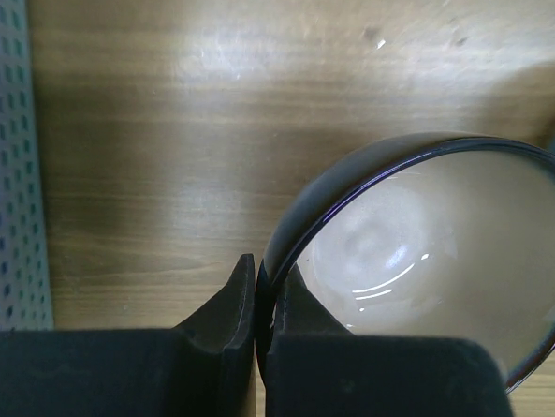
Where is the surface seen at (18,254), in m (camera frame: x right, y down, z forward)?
(-0.124, 0.022, 0.177)

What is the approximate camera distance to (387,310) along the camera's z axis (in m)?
0.16

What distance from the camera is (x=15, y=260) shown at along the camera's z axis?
17.5cm

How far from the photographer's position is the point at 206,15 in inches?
6.94

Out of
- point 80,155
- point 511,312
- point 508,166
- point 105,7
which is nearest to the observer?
point 508,166

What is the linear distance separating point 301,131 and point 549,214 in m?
0.12

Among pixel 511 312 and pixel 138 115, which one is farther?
pixel 138 115

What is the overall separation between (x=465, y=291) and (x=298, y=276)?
0.09m

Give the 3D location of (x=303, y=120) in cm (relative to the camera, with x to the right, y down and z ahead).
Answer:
(1.4, -4.5, 19.0)

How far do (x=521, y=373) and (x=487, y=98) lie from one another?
131 mm

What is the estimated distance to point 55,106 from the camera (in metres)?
0.19

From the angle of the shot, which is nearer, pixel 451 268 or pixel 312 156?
pixel 451 268

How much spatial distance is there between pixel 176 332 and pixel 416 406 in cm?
2.4

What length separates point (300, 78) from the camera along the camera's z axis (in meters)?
0.18

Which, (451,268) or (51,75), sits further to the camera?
(51,75)

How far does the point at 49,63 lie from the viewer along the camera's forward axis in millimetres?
183

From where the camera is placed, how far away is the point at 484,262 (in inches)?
5.89

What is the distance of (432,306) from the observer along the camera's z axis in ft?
0.53

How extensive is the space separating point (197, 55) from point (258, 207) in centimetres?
8.3

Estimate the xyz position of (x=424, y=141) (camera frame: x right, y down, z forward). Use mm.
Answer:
(42, -19, 103)

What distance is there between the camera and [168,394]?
0.117ft

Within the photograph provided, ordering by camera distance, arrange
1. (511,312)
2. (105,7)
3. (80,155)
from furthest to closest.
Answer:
1. (80,155)
2. (105,7)
3. (511,312)

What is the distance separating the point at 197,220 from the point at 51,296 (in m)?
0.10
